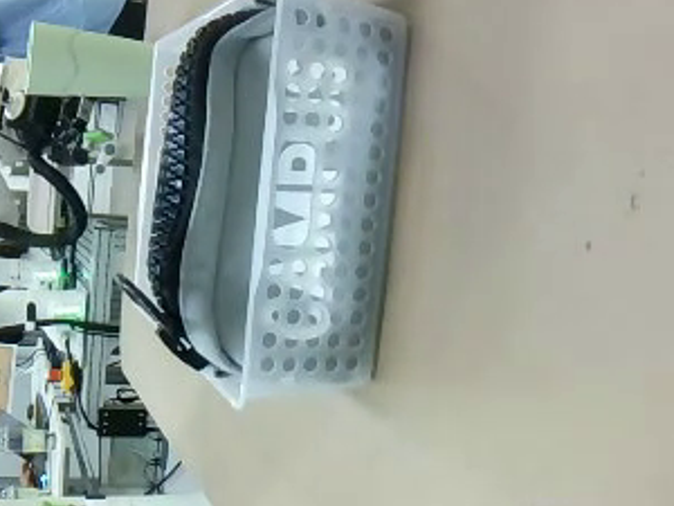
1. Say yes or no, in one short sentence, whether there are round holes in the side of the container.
Yes, the side of the container has rows of round holes.
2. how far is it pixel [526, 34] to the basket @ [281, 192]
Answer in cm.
A straight line from pixel [526, 34] to the basket @ [281, 192] would be 13.4 cm long.
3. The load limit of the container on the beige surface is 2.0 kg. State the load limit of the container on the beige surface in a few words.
2.0 kg
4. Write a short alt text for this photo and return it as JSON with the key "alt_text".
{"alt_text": "A sideways view of a white perforated container holding a grey item with black trim on a beige surface, with workshop equipment in the background."}
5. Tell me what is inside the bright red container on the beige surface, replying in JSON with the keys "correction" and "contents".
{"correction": "The container on the beige surface is white, not red.", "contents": "a grey item with a black zipper-like edge"}
